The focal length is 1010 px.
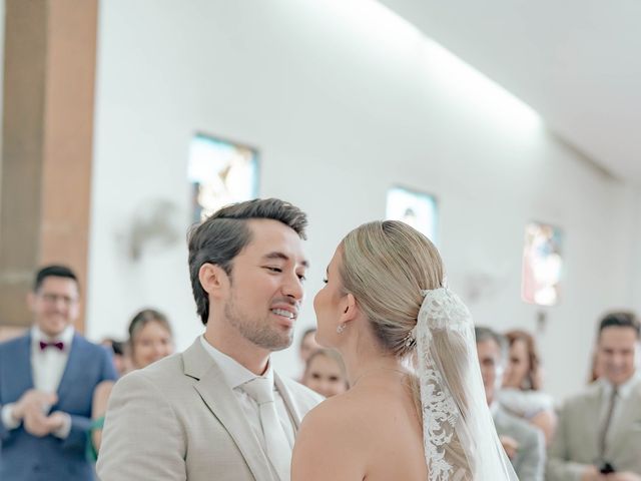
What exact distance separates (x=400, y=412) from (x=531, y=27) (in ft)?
31.0

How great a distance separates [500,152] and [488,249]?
1.60 meters

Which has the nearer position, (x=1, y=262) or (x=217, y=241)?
(x=217, y=241)

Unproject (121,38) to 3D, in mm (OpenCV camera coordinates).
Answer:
(-1610, -1635, 8148)

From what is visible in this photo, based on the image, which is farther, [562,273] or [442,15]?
[562,273]

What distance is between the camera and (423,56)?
12.8 meters

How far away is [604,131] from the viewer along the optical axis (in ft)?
53.3

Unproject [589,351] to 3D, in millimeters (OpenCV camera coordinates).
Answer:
(5045, 2076, 18875)

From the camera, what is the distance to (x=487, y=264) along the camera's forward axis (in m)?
14.3

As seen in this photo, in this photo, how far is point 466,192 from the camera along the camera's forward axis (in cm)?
1403

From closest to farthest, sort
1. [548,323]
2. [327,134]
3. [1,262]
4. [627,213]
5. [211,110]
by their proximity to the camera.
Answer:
[1,262], [211,110], [327,134], [548,323], [627,213]

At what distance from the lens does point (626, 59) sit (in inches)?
471

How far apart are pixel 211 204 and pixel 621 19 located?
463 cm

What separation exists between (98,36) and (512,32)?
5.17 meters

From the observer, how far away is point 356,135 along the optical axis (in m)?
11.5

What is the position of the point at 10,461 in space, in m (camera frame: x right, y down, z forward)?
(-1.47, 1.05, 4.78)

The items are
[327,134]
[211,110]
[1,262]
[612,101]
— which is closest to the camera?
[1,262]

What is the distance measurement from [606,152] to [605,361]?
44.1ft

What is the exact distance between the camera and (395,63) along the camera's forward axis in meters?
12.2

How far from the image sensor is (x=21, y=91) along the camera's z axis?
24.9 ft

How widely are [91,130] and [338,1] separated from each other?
162 inches

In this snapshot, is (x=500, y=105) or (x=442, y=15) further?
(x=500, y=105)

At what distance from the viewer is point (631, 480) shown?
4.44 meters
